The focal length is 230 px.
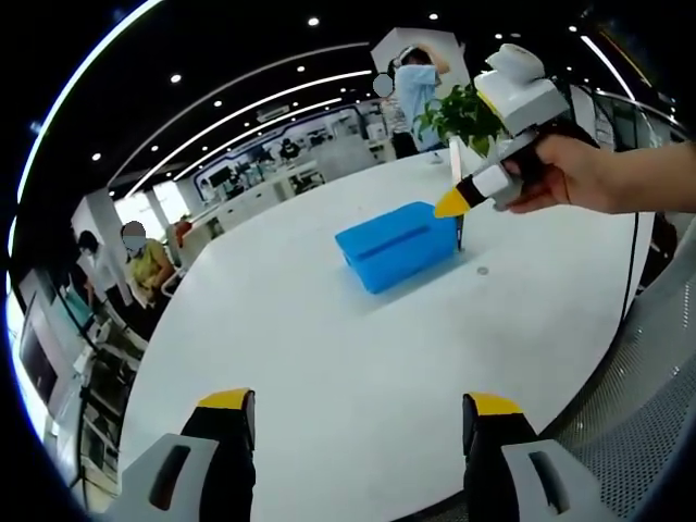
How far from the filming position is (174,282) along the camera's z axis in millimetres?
1424

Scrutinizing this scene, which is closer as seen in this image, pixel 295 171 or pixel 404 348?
pixel 404 348

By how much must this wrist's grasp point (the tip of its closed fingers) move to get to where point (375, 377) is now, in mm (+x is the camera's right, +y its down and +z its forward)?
(11, 35, 93)

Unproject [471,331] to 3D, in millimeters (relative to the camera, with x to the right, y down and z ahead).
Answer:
(114, 51, 214)

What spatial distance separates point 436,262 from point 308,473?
11.92 inches

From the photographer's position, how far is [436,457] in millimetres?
132

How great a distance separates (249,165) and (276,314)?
18.386 feet

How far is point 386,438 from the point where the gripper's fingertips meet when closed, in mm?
85

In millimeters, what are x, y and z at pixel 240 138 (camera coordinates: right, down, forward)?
(-2954, -3518, 4278)

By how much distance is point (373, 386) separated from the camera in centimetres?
20.1

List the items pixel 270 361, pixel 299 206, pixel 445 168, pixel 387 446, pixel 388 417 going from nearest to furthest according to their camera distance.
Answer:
pixel 387 446, pixel 388 417, pixel 270 361, pixel 445 168, pixel 299 206

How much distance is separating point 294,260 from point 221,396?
399mm

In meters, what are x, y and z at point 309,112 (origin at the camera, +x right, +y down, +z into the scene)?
(-1.242, -4.077, 4.342)

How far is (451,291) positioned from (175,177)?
690.0 cm

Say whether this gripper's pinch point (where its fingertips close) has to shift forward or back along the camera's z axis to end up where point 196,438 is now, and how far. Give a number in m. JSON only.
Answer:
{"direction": "back", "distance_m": 0.065}

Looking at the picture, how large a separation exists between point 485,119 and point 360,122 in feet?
17.542

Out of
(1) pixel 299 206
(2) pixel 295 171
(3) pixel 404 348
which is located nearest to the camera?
(3) pixel 404 348

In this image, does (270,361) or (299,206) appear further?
(299,206)

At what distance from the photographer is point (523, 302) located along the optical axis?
214 mm

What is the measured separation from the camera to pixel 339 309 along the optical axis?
303mm

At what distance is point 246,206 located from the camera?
2.319 metres

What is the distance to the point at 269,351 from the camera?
0.276 meters

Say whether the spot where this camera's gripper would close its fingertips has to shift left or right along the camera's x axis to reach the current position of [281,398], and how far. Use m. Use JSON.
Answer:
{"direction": "left", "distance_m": 0.090}

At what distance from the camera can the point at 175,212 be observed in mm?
4176

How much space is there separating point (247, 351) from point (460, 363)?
273 millimetres

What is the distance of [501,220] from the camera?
1.170ft

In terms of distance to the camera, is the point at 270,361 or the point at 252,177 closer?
the point at 270,361
